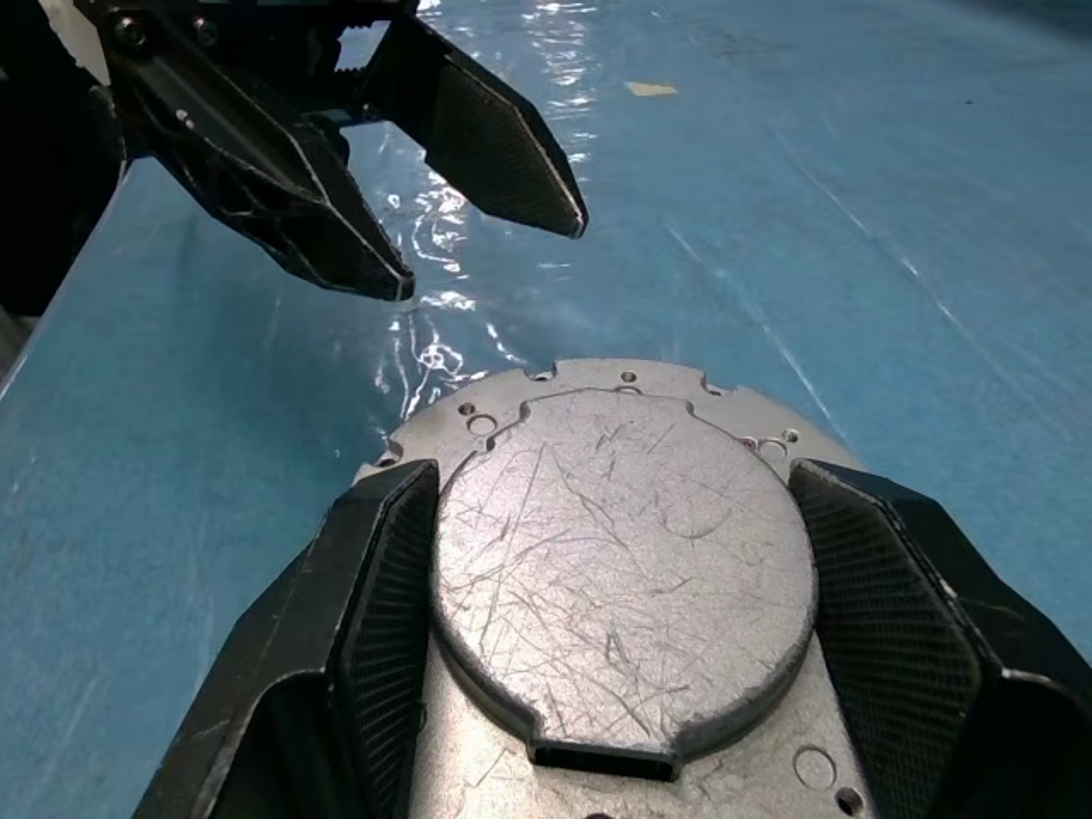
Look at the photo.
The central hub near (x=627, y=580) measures 0.051m across.
